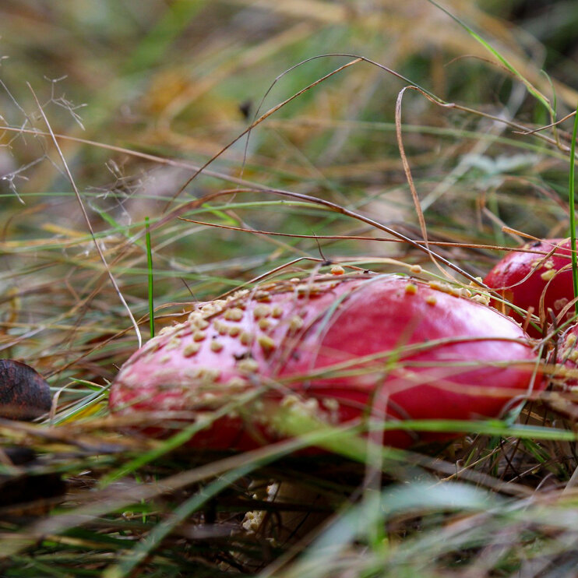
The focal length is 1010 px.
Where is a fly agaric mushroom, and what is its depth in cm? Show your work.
Location: (329, 358)
Edge pixels: (113, 382), (526, 345)
Size in pixels = √((526 − 113)² + (382 − 345)²) = 415 px
Real size ≈ 12.0 cm
Depth = focal length × real size ÷ size in pixels = 1010 × 12.0 ÷ 415 = 29.2 cm
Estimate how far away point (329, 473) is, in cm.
31.2
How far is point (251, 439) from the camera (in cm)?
28.8
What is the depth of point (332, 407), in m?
0.281
